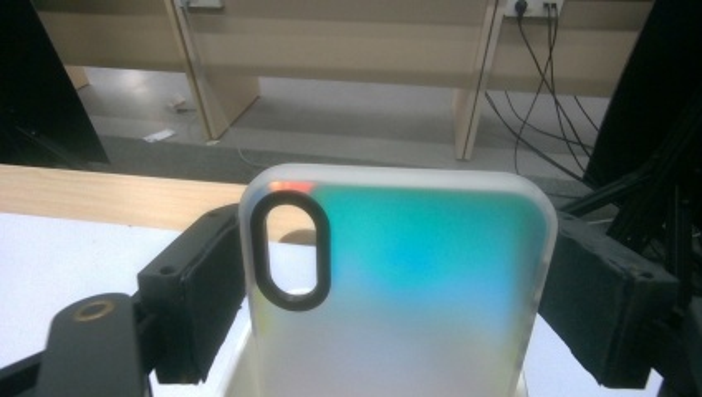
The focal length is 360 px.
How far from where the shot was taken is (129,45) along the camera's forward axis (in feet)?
4.860

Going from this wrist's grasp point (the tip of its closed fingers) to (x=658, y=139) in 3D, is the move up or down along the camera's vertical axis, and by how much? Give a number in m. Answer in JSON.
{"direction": "up", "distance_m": 0.173}

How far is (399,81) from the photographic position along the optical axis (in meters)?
1.479

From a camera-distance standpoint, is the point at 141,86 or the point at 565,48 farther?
the point at 141,86

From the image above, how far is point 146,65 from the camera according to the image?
1531 millimetres

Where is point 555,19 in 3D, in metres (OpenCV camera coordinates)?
(0.678, -0.597, 1.183)

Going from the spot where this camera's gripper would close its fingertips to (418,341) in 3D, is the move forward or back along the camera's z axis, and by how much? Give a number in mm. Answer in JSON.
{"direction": "back", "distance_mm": 26}

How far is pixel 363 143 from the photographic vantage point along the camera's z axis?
1.737m

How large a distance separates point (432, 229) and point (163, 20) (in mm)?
1683

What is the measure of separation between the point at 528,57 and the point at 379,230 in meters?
1.468

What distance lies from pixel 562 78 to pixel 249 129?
4.549ft

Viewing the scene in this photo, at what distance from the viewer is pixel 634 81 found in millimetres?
946

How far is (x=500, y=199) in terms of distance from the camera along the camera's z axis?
72 mm

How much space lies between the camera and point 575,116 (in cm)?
162.2

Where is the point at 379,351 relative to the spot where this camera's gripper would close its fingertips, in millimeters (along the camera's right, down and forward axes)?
(-2, 31, -24)

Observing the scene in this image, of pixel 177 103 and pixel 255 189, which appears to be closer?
pixel 255 189

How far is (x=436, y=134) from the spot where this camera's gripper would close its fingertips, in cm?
177.3

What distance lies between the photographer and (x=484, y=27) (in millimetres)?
1278

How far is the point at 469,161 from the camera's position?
5.266ft

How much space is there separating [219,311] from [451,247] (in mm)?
54

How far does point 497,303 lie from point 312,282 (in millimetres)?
200

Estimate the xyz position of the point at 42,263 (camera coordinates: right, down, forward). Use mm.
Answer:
(-248, 52, 286)

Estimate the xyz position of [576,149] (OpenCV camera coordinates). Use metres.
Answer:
(0.968, -0.211, 1.531)

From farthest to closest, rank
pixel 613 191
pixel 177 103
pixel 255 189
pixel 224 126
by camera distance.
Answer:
pixel 177 103 → pixel 224 126 → pixel 613 191 → pixel 255 189

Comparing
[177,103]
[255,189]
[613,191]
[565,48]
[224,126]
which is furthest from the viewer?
[177,103]

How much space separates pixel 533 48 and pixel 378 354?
57.44 inches

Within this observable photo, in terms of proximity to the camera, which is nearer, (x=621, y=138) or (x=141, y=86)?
(x=621, y=138)
